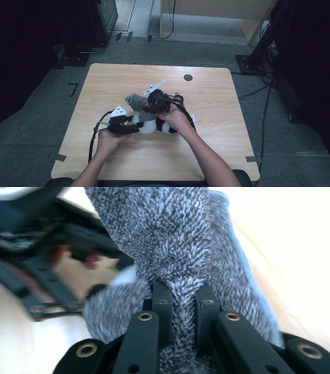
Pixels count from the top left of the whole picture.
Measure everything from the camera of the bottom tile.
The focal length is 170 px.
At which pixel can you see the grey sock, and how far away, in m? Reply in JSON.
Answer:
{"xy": [175, 237], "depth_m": 0.080}

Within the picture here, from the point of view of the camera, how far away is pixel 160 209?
0.247 ft

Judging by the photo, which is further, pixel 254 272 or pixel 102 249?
pixel 254 272

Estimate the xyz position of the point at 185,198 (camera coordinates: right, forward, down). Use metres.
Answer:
(0.009, 0.074, -0.036)

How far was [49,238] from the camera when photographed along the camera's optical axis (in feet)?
0.44

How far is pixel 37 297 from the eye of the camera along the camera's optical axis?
11.4cm

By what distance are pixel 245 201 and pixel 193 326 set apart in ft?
0.87

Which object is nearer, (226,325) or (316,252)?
(226,325)

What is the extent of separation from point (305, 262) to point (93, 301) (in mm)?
264

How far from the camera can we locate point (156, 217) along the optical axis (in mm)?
77

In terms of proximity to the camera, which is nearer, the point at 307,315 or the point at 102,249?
the point at 102,249

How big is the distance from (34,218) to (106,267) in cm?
11.8

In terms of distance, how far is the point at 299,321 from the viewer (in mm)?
197

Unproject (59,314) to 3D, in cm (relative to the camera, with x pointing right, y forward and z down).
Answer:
(-7.4, 11.9, 2.4)

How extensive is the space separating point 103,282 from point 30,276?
0.11m

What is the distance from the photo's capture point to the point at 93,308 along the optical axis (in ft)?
0.32

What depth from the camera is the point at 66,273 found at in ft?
0.78

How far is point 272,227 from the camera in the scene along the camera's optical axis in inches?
9.70
